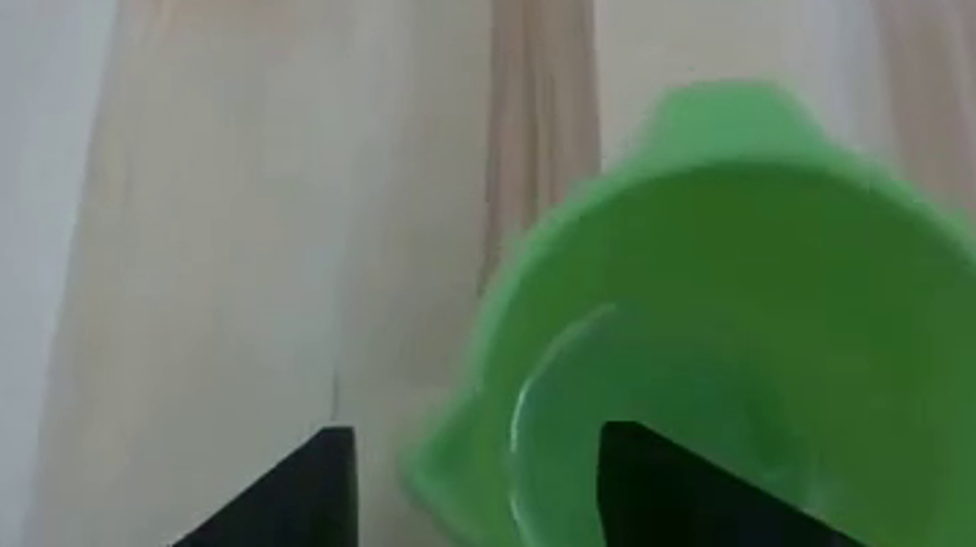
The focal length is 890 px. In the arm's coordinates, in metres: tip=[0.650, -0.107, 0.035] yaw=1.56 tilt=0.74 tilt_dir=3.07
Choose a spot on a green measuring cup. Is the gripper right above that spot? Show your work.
Green measuring cup: at (796, 425)
Where the gripper would land: (459, 492)
Error right in the picture ≈ 0.050 m
Error up in the picture ≈ 0.010 m
Picture right, in the arm's axes = (cos(yaw), sin(yaw)) = (cos(1.56), sin(1.56)) = (0.011, 1.000)
Picture up, in the arm's axes = (-sin(yaw), cos(yaw)) = (-1.000, 0.011)
Move = error right × picture right + error up × picture up = 0.050 × (0.011, 1.000) + 0.010 × (-1.000, 0.011) = (-0.009, 0.050) m
New position = tip + move = (0.650, -0.107) + (-0.009, 0.050) = (0.641, -0.057) m
Distance to move = √((-0.009)² + 0.050²) = 0.051 m
Lined up (within 0.02 m)? 0.051 ≥ 0.02, so no
